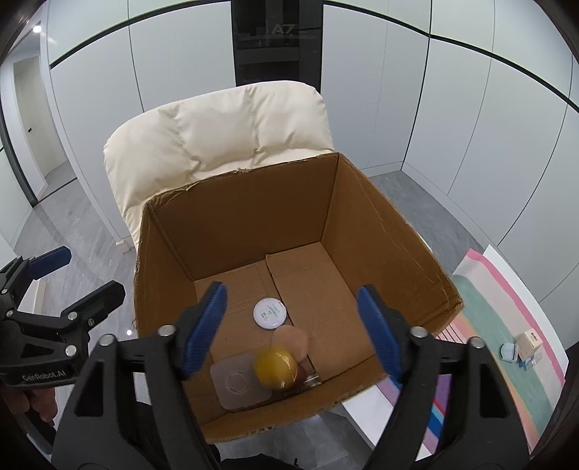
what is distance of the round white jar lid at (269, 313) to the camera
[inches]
approximately 13.8 in

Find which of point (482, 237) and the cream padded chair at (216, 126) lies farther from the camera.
point (482, 237)

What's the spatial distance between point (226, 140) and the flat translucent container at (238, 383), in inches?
approximately 17.7 in

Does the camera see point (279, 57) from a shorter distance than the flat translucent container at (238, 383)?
nope

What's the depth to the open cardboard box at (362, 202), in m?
approximately 0.308 m

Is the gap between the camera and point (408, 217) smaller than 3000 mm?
yep

